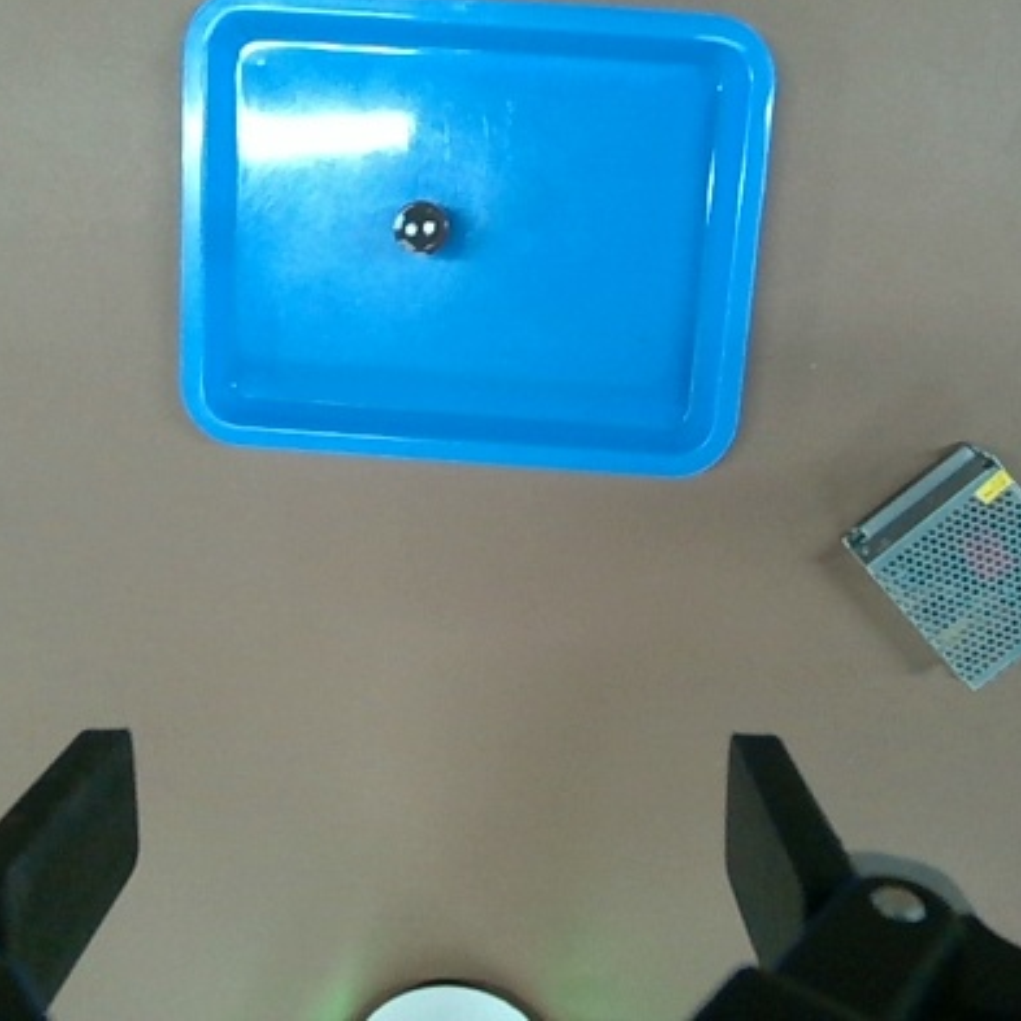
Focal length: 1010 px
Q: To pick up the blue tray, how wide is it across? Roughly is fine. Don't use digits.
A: Thirty-three centimetres
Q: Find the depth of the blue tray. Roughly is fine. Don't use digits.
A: Sixty-two centimetres
